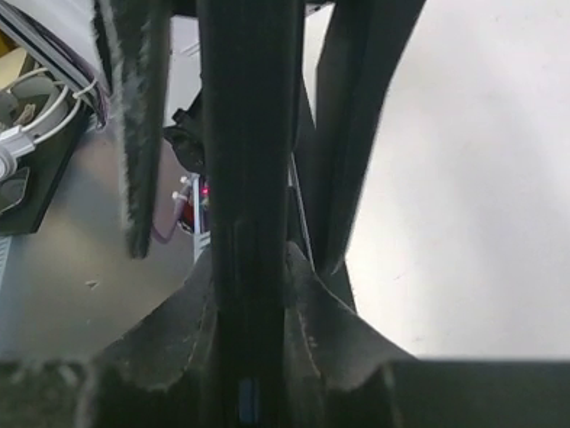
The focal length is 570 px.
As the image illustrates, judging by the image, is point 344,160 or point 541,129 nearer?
point 344,160

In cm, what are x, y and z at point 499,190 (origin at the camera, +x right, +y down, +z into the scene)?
(18.2, -2.0, 48.7)

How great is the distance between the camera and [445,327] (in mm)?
451

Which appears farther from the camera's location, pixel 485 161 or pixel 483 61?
pixel 483 61

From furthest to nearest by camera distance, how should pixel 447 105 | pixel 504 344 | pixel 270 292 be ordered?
pixel 447 105, pixel 504 344, pixel 270 292

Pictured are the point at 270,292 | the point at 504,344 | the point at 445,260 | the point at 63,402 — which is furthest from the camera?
the point at 445,260

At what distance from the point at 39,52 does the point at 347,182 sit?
79.3cm

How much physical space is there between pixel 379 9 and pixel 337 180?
1.45 inches

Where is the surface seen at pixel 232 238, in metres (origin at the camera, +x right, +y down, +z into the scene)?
(-0.008, 0.004, 0.090)

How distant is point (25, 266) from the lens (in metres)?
0.78

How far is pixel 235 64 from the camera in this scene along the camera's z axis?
7.5cm

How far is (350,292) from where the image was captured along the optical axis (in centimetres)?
50.9

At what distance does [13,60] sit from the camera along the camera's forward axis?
2.30 metres

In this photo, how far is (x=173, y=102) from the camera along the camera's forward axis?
49.2 cm

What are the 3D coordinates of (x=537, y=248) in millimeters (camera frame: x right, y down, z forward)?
(195, 26, 446)

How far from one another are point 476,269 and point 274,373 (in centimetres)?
39.1

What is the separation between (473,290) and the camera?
45.5 cm

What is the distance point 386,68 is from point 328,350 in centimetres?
6.4

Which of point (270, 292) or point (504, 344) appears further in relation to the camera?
point (504, 344)

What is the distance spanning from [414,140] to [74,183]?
0.52 metres

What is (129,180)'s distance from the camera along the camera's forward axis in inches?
4.53

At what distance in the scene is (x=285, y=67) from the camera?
0.07 m

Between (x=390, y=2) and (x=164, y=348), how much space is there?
8.0 centimetres
